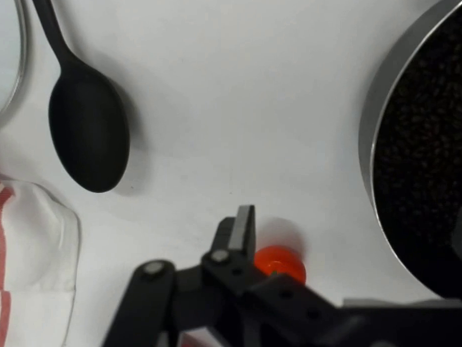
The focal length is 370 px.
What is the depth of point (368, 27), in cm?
31.0
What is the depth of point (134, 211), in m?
0.389
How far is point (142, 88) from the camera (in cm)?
34.3
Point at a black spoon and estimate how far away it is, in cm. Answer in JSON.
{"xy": [88, 120], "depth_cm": 33.0}
